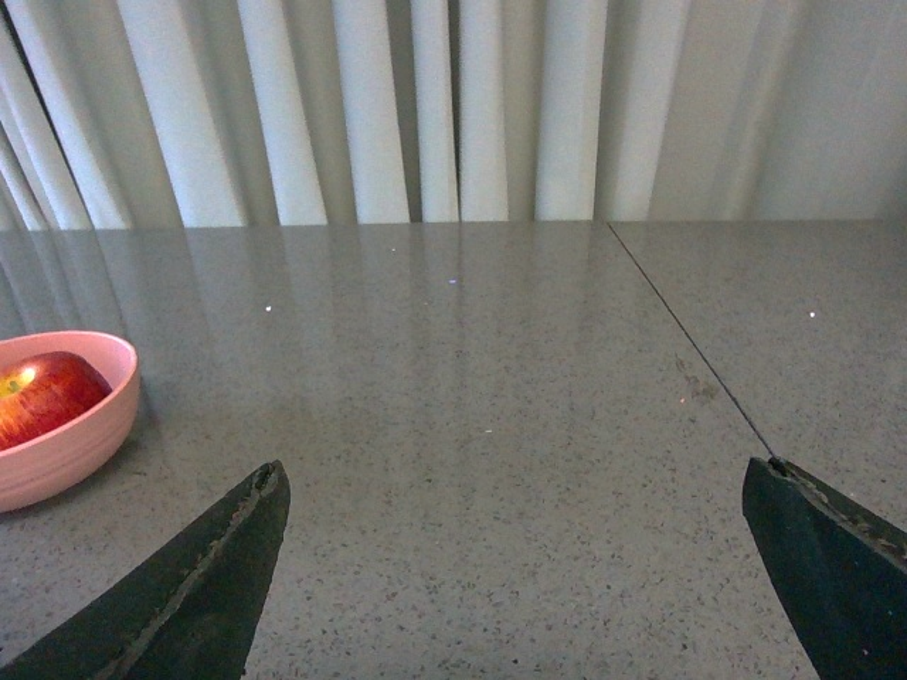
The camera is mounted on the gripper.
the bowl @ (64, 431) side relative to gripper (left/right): Left
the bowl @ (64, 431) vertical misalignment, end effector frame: Down by 0.103 m
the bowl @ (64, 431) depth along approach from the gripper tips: 0.139 m
